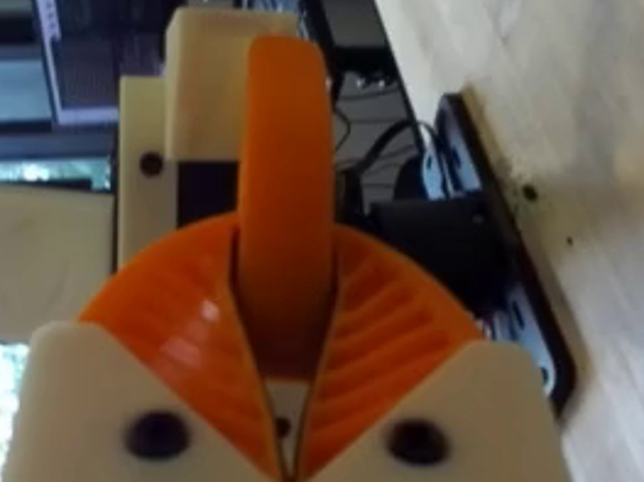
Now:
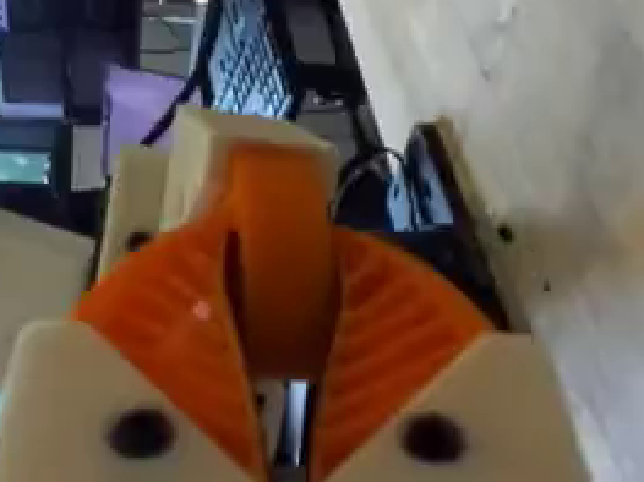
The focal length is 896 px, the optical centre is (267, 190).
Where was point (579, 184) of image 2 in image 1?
[592, 137]
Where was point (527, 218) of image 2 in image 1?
[548, 177]
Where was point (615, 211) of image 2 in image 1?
[626, 160]
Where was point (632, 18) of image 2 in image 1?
out of view
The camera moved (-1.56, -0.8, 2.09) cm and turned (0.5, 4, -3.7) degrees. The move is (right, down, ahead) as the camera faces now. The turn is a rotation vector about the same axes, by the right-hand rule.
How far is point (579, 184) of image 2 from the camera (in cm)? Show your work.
Same point in image 1: (592, 137)
Lens distortion: small
Without the rotation = (592, 137) rotated by (-0.5, -4, 3.7) degrees = (525, 165)
Shift in x = 525 - 579 = -54 px
Pixels from centre = 525 - 267 = 258 px
Depth = (focal length × move right - pixels from centre × move ahead) / shift = (896 × (-1.56) - 258 × 2.09) / (-54) = (-1397.76 - 539.22) / (-54) = -1936.98 / (-54) = 35.9 cm
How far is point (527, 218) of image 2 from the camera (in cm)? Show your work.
Same point in image 1: (548, 177)
Lens distortion: small
Without the rotation = (548, 177) rotated by (-0.5, -4, 3.7) degrees = (481, 201)
Shift in x = 481 - 527 = -46 px
Pixels from centre = 481 - 267 = 214 px
Depth = (focal length × move right - pixels from centre × move ahead) / shift = (896 × (-1.56) - 214 × 2.09) / (-46) = (-1397.76 - 447.26) / (-46) = -1845.02 / (-46) = 40.1 cm
